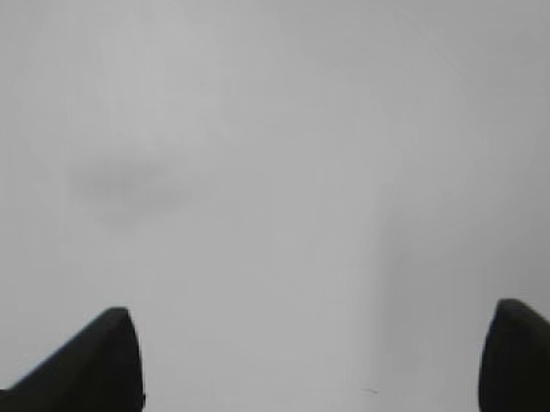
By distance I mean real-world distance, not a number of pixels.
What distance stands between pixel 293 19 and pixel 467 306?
0.531 ft

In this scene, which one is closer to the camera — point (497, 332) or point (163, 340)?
point (497, 332)

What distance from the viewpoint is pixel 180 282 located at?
1.100ft

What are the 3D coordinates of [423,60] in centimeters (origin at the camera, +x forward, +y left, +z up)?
(30.4, -6.9, 6.8)

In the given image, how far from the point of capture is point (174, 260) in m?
0.334

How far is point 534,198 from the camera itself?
0.999 feet

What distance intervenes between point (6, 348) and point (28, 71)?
0.145m

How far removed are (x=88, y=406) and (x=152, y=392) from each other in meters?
0.261

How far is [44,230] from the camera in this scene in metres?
0.342

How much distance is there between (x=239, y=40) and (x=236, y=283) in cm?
11.9

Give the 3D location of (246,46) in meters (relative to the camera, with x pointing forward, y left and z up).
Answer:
(0.315, 0.013, 0.076)

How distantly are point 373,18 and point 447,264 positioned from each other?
12.3cm

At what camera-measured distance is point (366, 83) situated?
30.9 cm

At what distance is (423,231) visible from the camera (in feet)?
1.030

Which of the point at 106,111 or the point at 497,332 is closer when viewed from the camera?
the point at 497,332

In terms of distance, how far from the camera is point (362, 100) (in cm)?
31.0

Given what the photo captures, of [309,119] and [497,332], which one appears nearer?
[497,332]

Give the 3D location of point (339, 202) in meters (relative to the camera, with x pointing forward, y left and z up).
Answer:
(0.318, -0.032, 0.002)

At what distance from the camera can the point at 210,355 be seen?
33.9 centimetres

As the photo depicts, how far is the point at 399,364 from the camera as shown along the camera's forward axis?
12.78 inches
